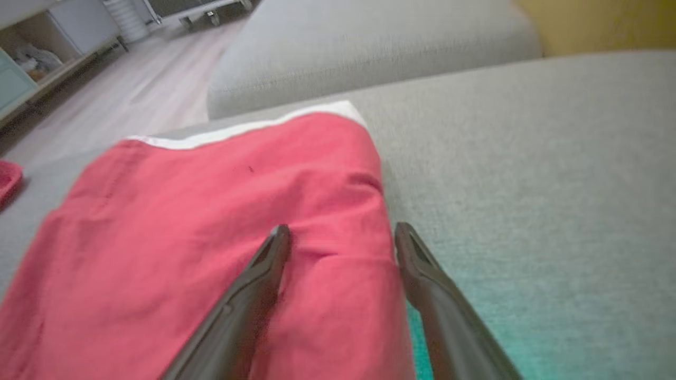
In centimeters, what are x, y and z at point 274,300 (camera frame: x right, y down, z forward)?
(-2.1, 3.0, 8.7)

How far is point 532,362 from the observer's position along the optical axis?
3.43 inches

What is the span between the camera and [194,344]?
0.061 meters

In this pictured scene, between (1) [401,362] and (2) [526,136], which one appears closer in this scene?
(1) [401,362]

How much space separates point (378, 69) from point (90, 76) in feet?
8.992

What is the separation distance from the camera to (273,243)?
93mm

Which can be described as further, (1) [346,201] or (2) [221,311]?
(1) [346,201]

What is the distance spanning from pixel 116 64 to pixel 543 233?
291.9 cm

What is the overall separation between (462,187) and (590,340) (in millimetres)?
81

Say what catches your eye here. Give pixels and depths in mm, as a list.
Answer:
- folded garment [210, 222]: 107 mm

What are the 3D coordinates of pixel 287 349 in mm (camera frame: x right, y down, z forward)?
(-15, 40, 76)

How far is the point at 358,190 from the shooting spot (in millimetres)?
105

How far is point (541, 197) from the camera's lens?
127mm

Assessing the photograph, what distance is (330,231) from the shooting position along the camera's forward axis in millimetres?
98

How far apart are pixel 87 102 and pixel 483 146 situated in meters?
2.317

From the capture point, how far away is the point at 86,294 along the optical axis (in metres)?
0.097

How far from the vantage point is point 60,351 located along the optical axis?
87mm

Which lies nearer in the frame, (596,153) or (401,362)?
(401,362)
